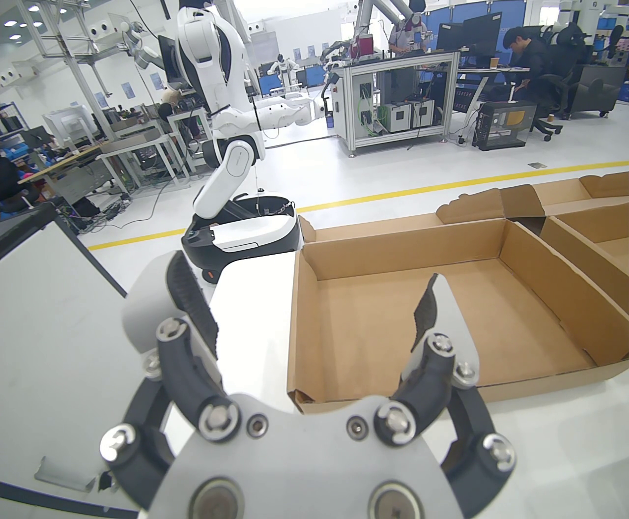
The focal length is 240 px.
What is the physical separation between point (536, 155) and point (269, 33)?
4.870m

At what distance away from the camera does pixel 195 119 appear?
3363 millimetres

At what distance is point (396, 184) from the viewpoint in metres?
2.154

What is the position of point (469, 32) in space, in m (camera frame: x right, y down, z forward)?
(1.684, -2.391, 2.187)

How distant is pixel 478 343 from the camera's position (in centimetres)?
26.3

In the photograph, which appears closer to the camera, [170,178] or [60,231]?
[60,231]

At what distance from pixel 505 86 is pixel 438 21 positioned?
4.672 ft

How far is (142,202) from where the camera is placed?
297.1cm

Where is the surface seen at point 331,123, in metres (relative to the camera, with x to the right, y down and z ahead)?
(0.419, -2.364, 3.909)

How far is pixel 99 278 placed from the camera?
461 mm

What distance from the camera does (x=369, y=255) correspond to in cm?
36.8

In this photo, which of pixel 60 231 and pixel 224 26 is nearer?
pixel 60 231

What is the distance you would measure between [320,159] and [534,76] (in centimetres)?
245.6

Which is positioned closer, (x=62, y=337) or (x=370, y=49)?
(x=62, y=337)

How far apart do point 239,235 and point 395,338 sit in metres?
1.159

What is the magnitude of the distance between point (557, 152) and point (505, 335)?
3239mm

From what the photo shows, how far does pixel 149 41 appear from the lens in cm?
362.0

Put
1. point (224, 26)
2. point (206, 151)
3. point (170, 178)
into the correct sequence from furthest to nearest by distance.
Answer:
1. point (170, 178)
2. point (206, 151)
3. point (224, 26)

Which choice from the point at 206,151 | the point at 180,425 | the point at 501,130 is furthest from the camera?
the point at 501,130

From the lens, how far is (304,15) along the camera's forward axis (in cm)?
396.6

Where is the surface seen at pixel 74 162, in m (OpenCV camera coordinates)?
(-2.986, -1.286, 2.802)

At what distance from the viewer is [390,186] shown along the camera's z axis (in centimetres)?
214.9

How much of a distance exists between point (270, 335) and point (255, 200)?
1.404 m
